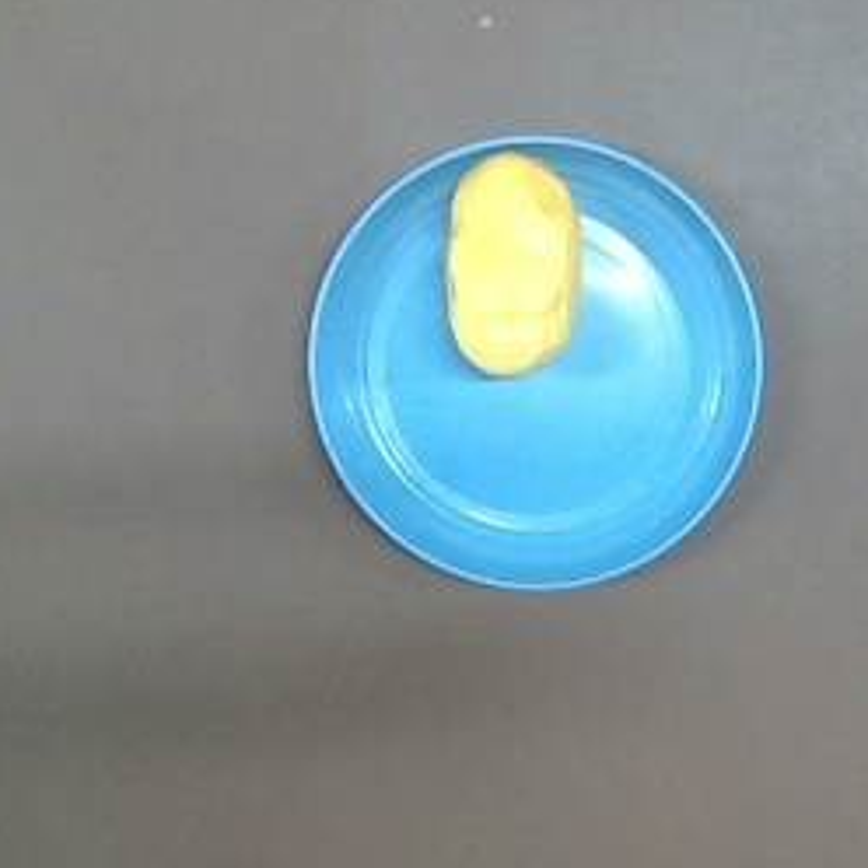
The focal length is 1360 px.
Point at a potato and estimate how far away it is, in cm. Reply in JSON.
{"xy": [512, 267], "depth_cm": 55.0}
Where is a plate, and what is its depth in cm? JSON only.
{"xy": [628, 463], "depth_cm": 61.5}
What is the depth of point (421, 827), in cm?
64.4
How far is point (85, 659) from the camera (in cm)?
63.0
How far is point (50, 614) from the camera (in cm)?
62.6
